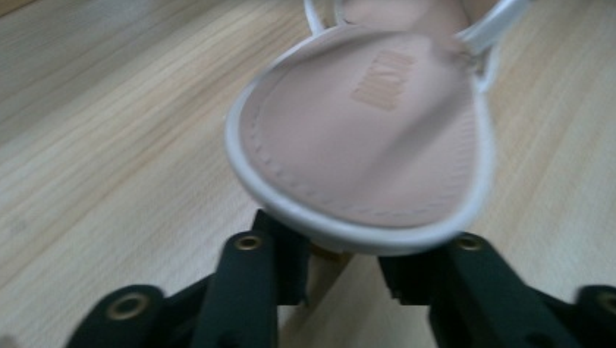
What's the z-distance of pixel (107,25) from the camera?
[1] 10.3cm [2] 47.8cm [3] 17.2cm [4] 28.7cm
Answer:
[3]
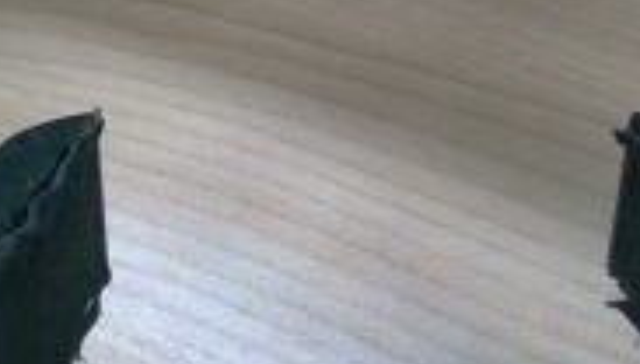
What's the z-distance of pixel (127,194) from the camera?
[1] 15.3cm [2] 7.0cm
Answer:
[1]
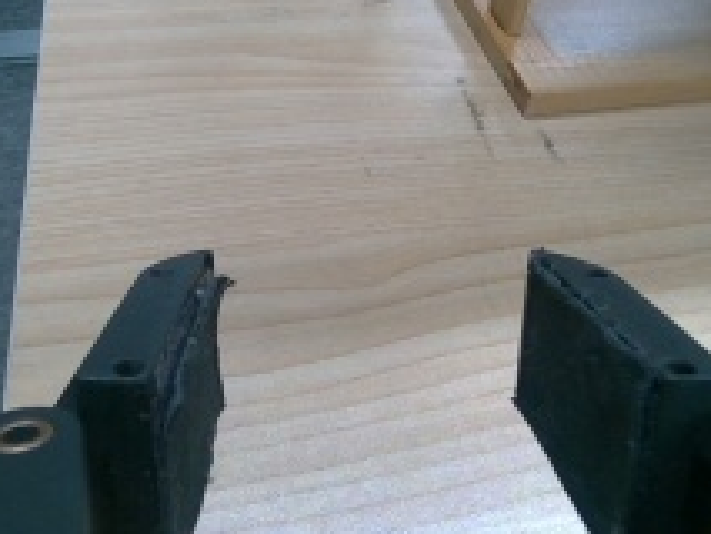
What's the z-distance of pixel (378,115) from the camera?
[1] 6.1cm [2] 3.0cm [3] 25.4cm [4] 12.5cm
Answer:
[3]
